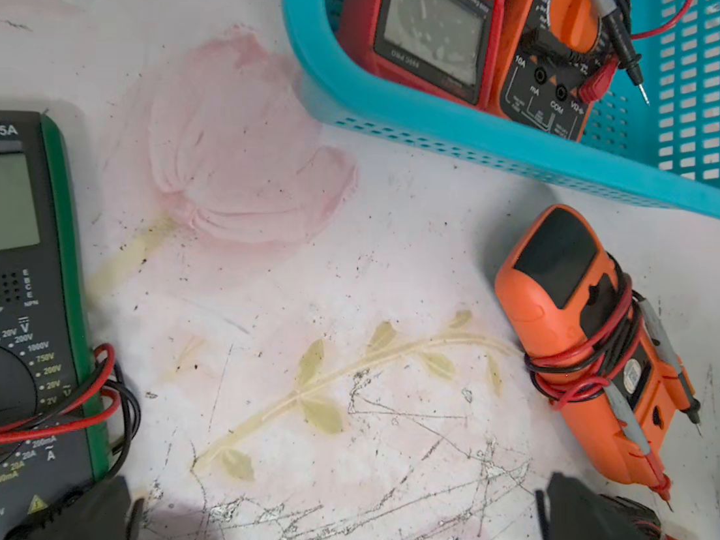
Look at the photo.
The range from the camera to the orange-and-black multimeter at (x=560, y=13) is 0.268 m.
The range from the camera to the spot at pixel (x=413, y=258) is 0.270 m.
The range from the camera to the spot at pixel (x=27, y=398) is 0.158 m.
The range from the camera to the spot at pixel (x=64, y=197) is 0.172 m.
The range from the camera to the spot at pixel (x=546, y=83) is 0.268 m.
